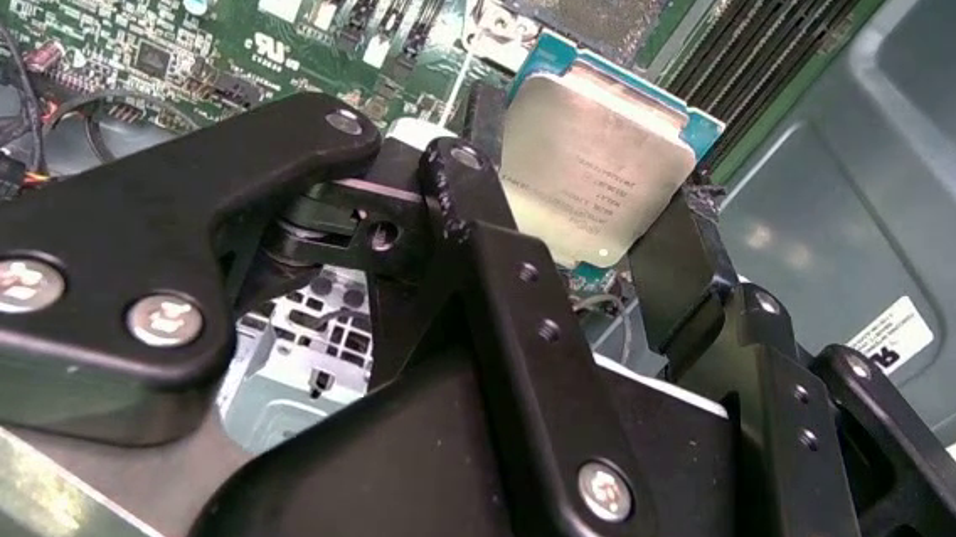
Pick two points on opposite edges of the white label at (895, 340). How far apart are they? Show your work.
Physical span: about 1.4 cm
Opposite edges: (876, 318), (910, 358)
Span in pixels = sqrt((910 - 876)^2 + (358 - 318)^2) = 52 px
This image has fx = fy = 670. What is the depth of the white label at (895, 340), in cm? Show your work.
Distance from the camera = focal length * physical span / span in pixels = 670 * 1.4 / 52 = 18.0 cm
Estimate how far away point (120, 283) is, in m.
0.061
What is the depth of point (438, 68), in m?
0.250
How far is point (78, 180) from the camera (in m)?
0.069
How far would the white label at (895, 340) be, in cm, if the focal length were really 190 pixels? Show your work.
Distance from the camera = focal length * physical span / span in pixels = 190 * 1.4 / 52 = 5.1 cm
